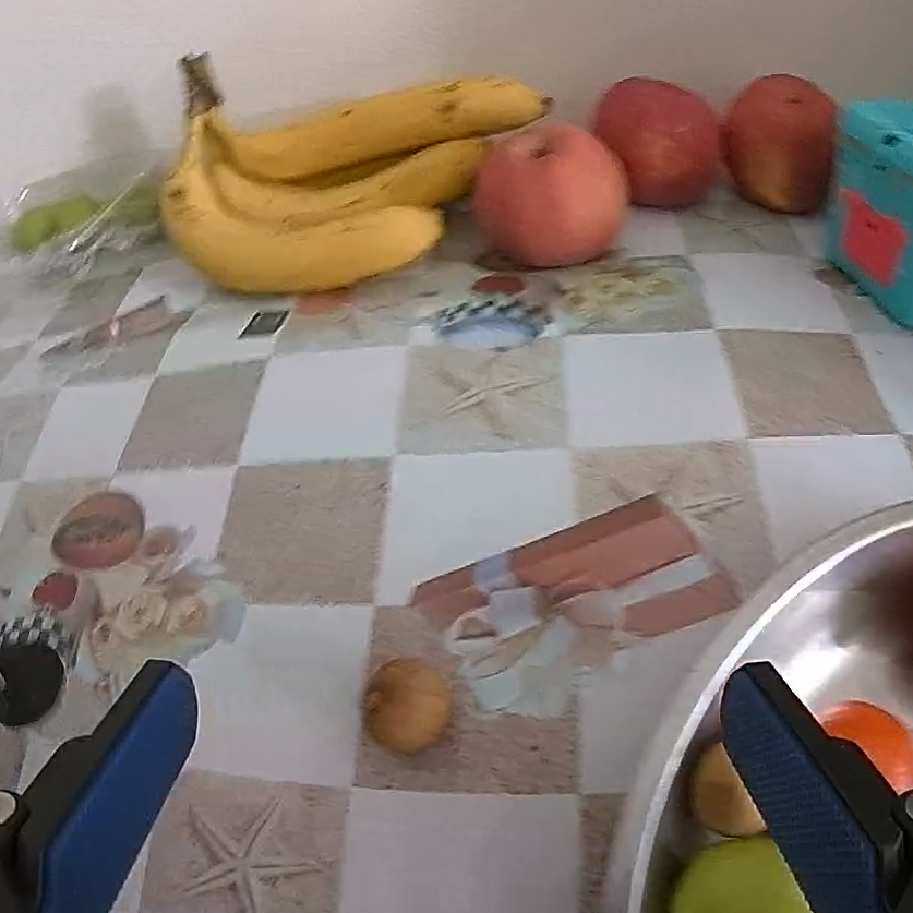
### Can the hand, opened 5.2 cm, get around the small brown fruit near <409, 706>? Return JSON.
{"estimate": true}

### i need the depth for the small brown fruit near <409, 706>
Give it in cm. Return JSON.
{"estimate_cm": 17}

